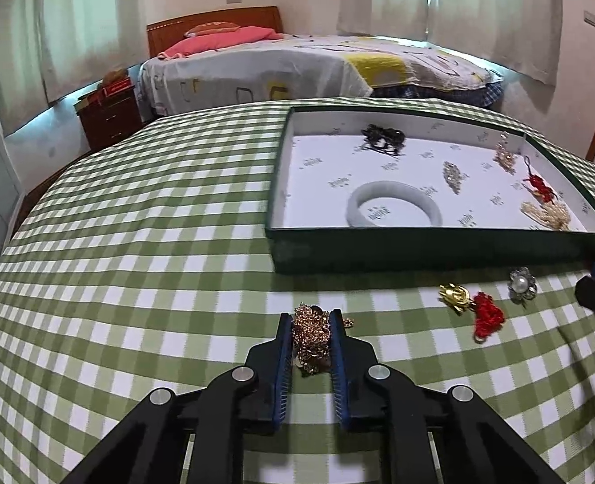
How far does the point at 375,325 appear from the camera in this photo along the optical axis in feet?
0.432

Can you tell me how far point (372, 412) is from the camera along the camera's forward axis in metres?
0.061

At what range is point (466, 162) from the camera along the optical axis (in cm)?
25.1

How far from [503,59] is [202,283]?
73.97 inches

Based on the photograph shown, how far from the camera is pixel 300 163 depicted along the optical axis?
250mm

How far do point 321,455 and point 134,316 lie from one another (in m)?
0.130

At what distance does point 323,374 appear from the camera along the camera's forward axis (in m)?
0.116

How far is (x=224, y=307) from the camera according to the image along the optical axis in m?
0.145

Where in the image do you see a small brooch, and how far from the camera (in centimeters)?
(452, 176), 22.4 centimeters

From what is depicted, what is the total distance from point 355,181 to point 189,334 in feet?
0.565

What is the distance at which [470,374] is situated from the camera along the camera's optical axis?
0.105 meters

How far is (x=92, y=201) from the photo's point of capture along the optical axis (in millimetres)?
249

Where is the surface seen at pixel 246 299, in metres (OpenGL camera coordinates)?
(-0.029, -0.032, -0.149)

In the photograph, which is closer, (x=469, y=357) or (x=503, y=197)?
(x=469, y=357)

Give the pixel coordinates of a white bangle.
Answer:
[395, 209]

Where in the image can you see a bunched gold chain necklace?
(310, 338)

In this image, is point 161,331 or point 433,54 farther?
point 433,54

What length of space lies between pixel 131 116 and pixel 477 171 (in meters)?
2.136

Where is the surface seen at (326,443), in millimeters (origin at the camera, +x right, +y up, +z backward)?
(11, -85, -92)

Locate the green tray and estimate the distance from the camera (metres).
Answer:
(419,251), 0.142 metres

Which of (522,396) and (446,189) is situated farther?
(446,189)

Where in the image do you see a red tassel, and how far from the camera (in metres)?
(539, 187), 0.197 metres

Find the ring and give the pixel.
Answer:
(521, 283)
